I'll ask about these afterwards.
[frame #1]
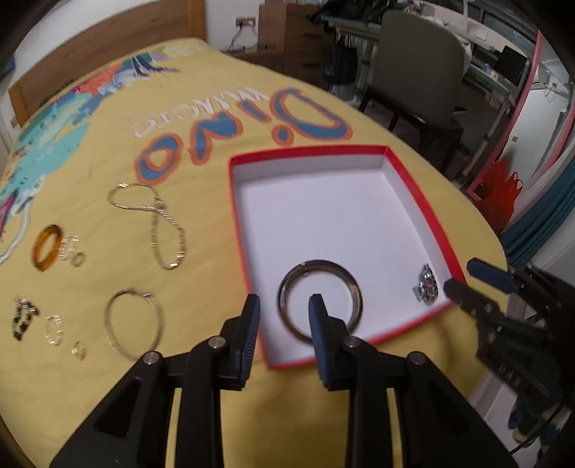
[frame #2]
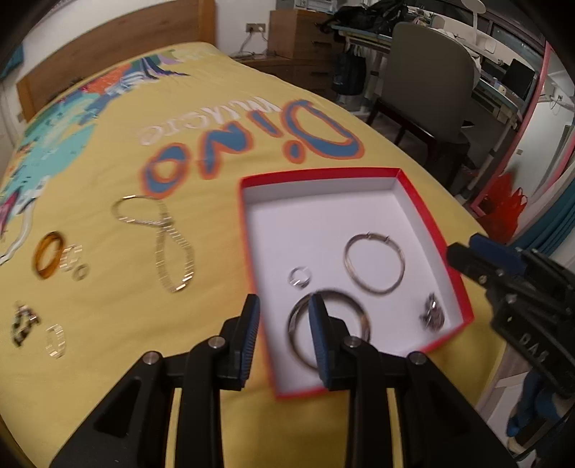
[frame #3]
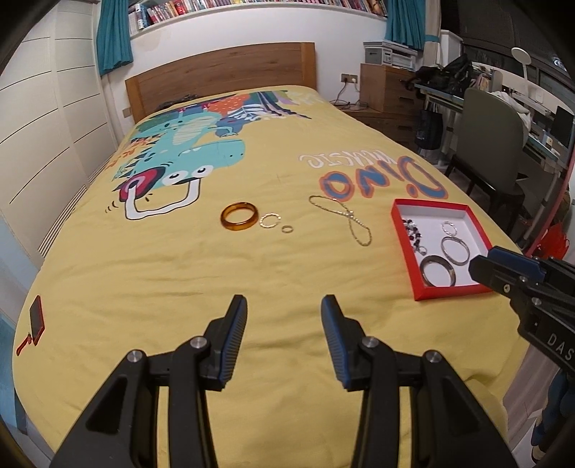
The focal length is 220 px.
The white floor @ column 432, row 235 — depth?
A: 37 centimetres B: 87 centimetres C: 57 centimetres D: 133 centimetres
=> A: 37 centimetres
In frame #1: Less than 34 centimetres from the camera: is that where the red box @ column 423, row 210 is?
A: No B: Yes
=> B: Yes
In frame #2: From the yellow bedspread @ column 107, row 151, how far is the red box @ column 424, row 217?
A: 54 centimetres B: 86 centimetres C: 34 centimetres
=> A: 54 centimetres
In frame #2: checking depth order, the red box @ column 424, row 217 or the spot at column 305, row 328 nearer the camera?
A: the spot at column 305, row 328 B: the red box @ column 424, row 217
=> A: the spot at column 305, row 328
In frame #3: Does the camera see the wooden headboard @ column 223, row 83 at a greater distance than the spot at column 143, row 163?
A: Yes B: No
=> A: Yes
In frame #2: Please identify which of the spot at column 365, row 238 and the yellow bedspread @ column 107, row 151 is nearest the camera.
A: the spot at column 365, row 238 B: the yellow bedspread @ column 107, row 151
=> A: the spot at column 365, row 238
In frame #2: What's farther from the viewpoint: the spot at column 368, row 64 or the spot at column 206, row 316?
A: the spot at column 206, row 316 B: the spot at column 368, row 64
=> B: the spot at column 368, row 64
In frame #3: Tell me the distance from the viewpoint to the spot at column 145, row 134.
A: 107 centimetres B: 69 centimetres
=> A: 107 centimetres
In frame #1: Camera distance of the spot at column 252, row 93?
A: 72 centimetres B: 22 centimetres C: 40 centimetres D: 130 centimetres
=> C: 40 centimetres
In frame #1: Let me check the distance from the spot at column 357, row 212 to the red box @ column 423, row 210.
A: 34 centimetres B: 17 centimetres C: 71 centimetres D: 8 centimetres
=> D: 8 centimetres
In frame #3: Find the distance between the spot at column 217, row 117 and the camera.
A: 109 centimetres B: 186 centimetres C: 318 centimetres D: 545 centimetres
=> A: 109 centimetres
